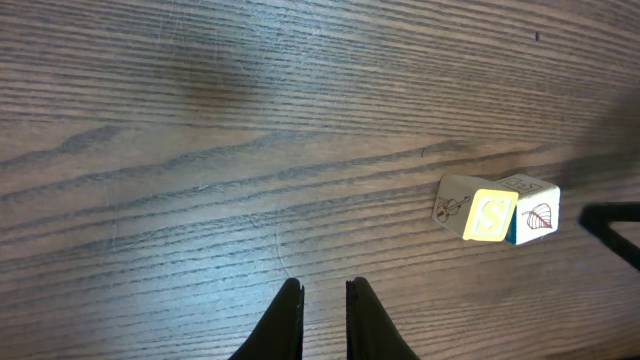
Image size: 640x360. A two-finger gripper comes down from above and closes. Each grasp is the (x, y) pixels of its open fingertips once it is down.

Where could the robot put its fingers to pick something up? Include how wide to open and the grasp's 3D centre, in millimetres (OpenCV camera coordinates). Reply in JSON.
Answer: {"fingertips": [[476, 245], [494, 159]], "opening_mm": 58, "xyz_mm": [103, 15, 204]}

